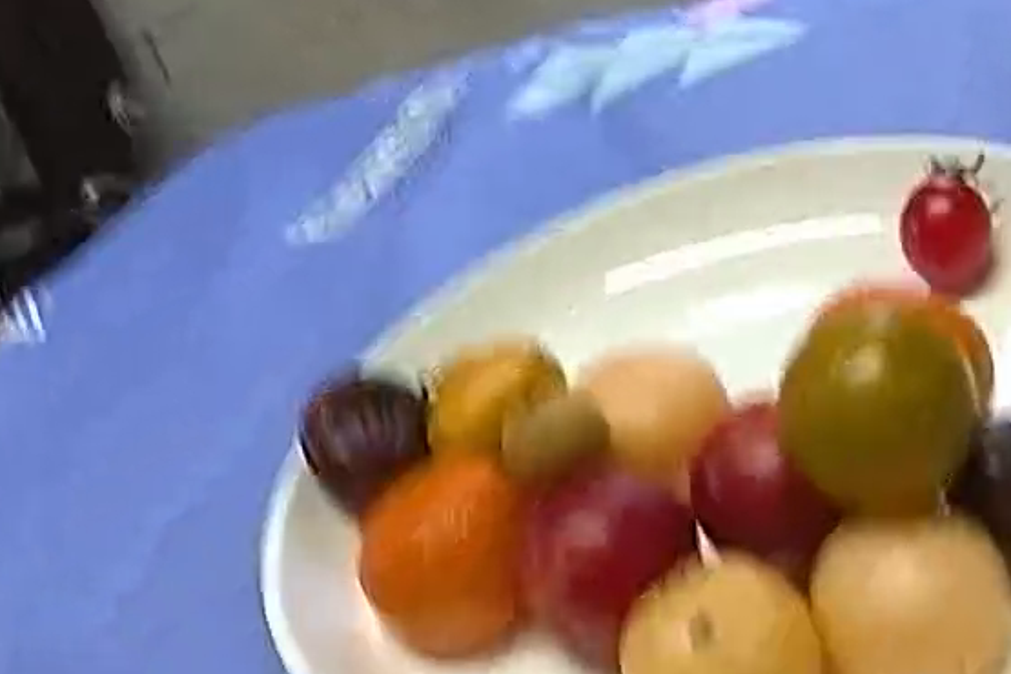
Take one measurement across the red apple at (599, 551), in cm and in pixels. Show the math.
Real span ≈ 3.8 cm
Endpoints: (548, 627), (649, 480)
Apparent span = √((649 - 548)² + (627 - 480)²) = 178 px
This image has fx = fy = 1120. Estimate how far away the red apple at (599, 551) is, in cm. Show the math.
Distance from the camera = focal length · real span / apparent span = 1120 · 3.8 / 178 = 23.9 cm
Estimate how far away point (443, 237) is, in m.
0.484
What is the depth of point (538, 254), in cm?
37.1
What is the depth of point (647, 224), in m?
0.364
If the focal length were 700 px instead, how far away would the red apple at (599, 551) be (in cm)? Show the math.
Distance from the camera = focal length · real span / apparent span = 700 · 3.8 / 178 = 14.9 cm
